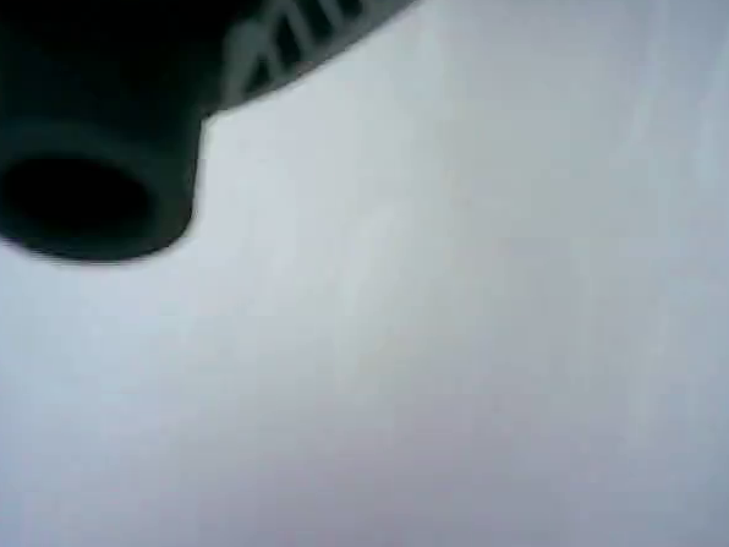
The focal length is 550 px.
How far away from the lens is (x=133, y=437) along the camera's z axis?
0.866 feet

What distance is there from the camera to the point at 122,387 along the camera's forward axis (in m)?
0.264

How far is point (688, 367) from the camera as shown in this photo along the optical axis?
0.884ft

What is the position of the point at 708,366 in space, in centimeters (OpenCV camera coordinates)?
(16.3, 4.4, 27.0)

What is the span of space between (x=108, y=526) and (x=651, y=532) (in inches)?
10.18

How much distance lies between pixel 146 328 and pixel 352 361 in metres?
0.100

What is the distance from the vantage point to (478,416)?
268mm

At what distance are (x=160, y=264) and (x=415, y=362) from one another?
0.428ft

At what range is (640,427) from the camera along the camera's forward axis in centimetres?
26.9

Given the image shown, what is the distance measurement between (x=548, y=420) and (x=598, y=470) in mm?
33

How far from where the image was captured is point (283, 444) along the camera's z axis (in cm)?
26.5

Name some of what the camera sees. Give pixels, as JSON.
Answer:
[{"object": "sleeve", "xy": [80, 197]}]

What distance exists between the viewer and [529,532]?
268 mm

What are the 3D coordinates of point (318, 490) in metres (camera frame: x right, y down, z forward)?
(-0.022, 0.103, 0.266)

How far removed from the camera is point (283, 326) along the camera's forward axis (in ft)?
0.868
